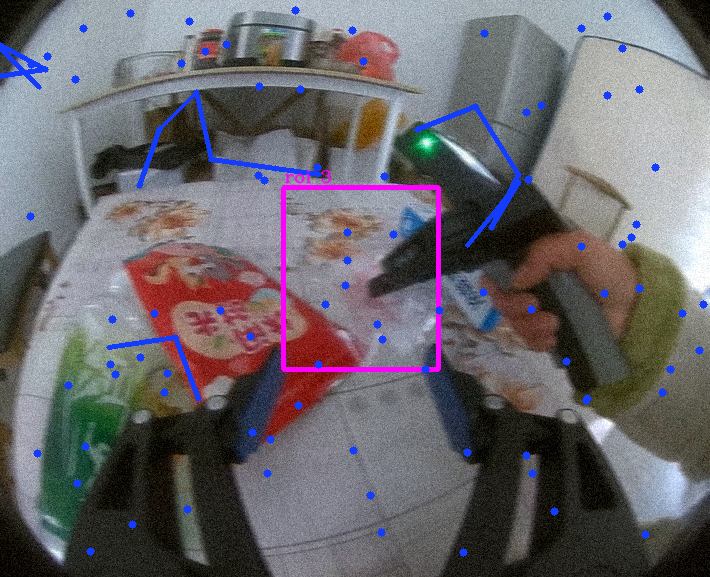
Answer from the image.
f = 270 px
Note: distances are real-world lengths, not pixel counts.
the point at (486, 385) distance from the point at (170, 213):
18.6in.
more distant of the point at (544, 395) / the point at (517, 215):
The point at (544, 395).
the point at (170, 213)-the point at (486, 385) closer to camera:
The point at (486, 385).
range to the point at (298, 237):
13.5in.
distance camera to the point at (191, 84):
19.4in.
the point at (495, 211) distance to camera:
4.9in.
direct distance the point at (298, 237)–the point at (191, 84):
24.9in.
